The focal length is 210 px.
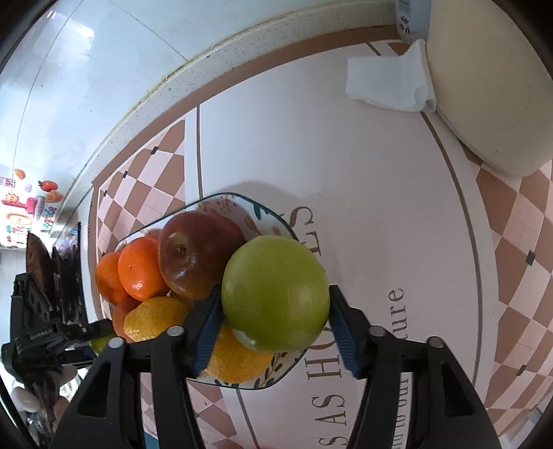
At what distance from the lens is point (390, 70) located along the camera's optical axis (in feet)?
0.43

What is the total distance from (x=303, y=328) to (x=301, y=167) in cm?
12.7

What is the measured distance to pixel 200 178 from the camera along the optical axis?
208 millimetres

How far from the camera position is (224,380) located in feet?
0.39

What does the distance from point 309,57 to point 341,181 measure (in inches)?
6.35

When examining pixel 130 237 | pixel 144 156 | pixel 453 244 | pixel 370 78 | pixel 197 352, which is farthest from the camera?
pixel 144 156

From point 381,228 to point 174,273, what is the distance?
145 mm

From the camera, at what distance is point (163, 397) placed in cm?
4.0

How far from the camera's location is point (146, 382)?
223mm

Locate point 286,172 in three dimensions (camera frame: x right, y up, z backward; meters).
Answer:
(0.010, 0.051, -0.172)

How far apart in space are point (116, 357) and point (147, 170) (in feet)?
0.88

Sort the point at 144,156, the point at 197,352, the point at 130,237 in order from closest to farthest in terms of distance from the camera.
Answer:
the point at 197,352
the point at 130,237
the point at 144,156

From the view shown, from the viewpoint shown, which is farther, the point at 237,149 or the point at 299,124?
the point at 237,149

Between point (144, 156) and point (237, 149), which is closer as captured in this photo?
point (237, 149)

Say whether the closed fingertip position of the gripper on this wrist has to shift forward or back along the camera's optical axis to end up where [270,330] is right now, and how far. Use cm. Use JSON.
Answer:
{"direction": "back", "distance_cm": 4.5}

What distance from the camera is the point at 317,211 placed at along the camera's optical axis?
160mm

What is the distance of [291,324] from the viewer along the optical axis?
0.08m

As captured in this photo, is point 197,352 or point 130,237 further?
point 130,237

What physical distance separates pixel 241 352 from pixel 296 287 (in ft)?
0.20

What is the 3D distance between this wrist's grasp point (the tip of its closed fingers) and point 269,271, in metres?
0.05

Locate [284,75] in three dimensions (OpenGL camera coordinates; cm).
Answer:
(1.0, 17.4, -18.6)

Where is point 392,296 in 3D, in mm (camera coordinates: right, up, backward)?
(85, -45, -132)

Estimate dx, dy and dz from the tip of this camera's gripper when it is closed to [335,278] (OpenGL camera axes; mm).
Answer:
(43, 4, -20)

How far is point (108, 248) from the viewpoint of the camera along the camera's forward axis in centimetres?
27.8

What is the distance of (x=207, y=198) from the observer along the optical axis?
164 millimetres

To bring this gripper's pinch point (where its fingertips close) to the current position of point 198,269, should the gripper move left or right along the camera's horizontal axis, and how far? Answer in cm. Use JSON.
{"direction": "left", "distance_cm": 4.7}

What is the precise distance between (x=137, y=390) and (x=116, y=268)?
17.9cm
